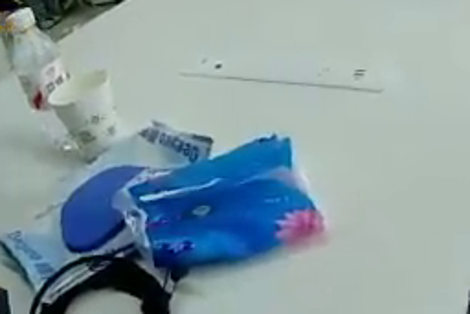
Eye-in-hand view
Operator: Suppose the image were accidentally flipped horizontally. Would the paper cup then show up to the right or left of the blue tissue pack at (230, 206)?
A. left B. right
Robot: B
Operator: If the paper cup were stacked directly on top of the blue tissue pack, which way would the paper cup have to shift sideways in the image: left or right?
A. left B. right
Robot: B
